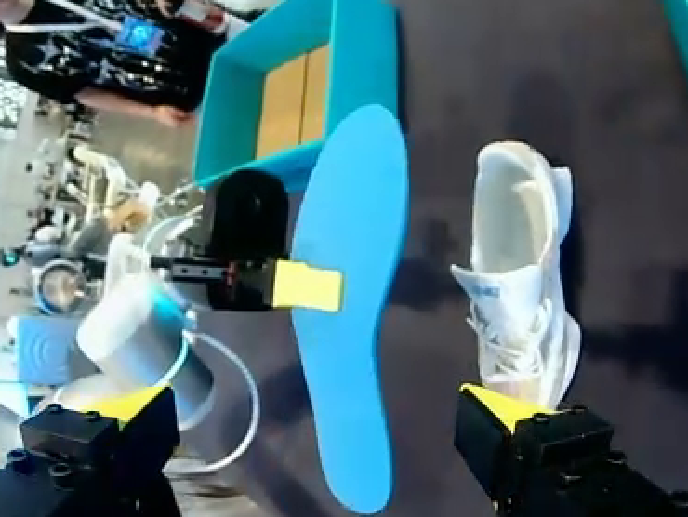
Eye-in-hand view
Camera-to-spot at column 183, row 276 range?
Estimated at 24.7 centimetres.
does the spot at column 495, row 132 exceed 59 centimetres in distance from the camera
No
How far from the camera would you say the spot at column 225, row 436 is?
It's 79.3 centimetres away.
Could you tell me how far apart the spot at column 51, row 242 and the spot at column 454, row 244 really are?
I'd say 363.7 centimetres.
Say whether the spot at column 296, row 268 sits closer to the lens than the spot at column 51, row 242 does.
Yes
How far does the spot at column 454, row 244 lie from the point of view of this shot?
I'd say 46.9 centimetres.
